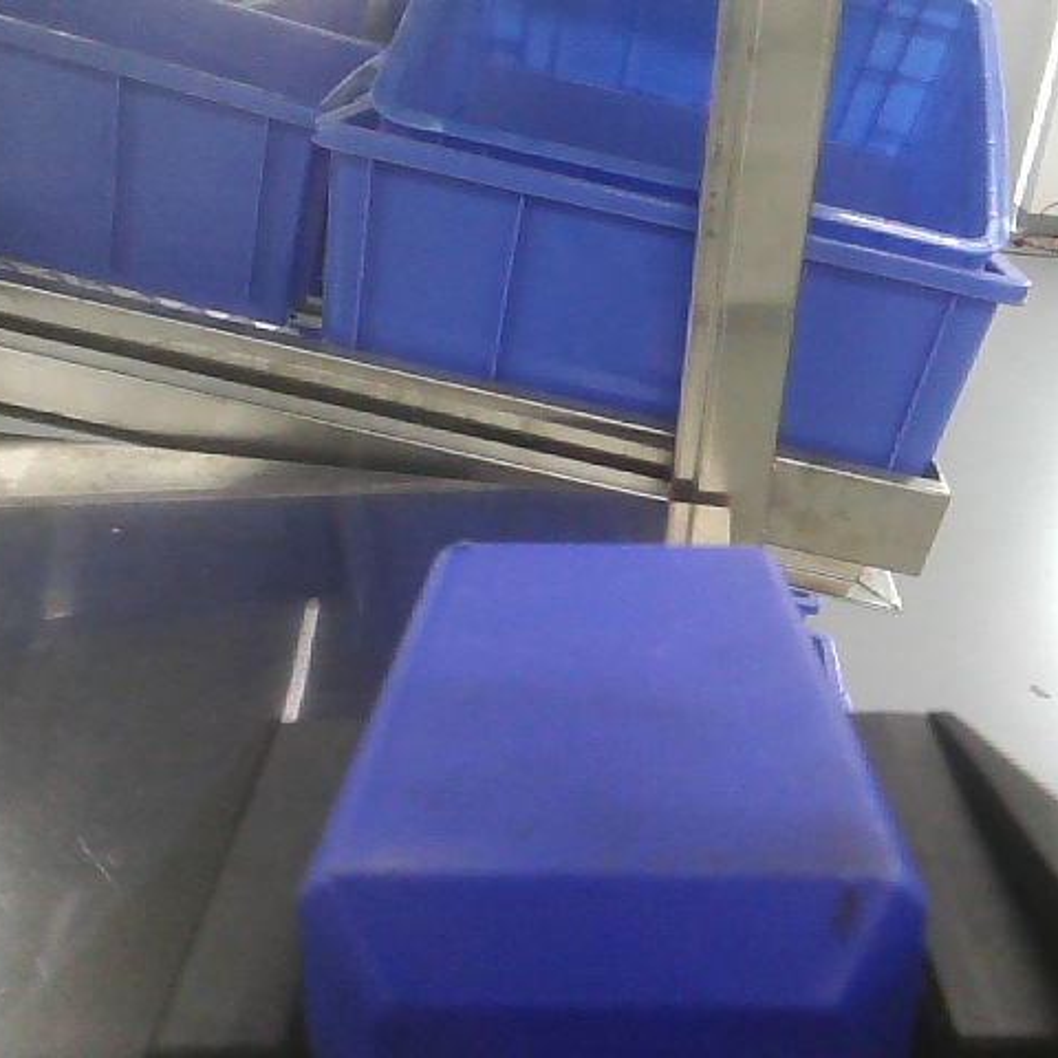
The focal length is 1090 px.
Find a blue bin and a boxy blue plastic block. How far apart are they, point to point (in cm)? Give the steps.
Blue bin: pixel (115, 142), depth ≈ 76.0 cm
Boxy blue plastic block: pixel (611, 838), depth ≈ 7.3 cm
Gap in the image plane ≈ 43.1 cm
Depth gap = 76.0 - 7.3 = 68.7 cm
Total distance = √(gap in the image plane² + depth gap²) = √(43.1² + 68.7²) = 81.1 cm
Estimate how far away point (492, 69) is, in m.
0.964
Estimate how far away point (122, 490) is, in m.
0.667
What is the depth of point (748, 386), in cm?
67.4
